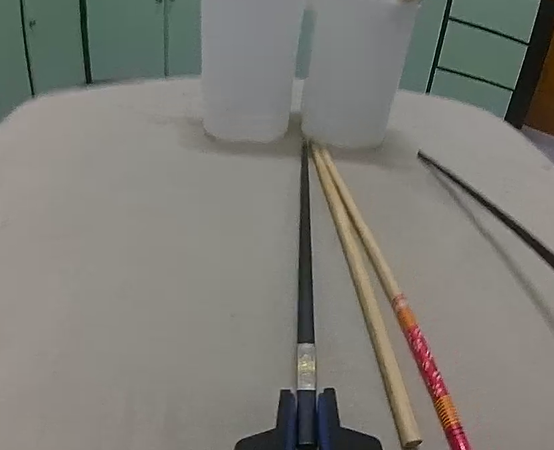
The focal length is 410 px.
Input: How far back from the lens is pixel (327,56)?
Output: about 273 millimeters
Input: Tell me the distance from the viewpoint to the black chopstick at pixel (305,269).
Output: about 189 millimeters
Input: What distance is there between the table at pixel (71,276) and pixel (475,441)?
Output: about 200 millimeters
Input: What's the range from the camera to pixel (475,441)?
Output: about 129 millimeters
Input: Between the white holder at pixel (249,61) and the table at pixel (71,276), which is nearer the lens?
Output: the table
Input: What is the distance between the camera and pixel (519,449)?
Output: about 124 millimeters
Input: Let me know whether pixel (303,126) is farther from the camera than 170 millimeters.
Output: yes
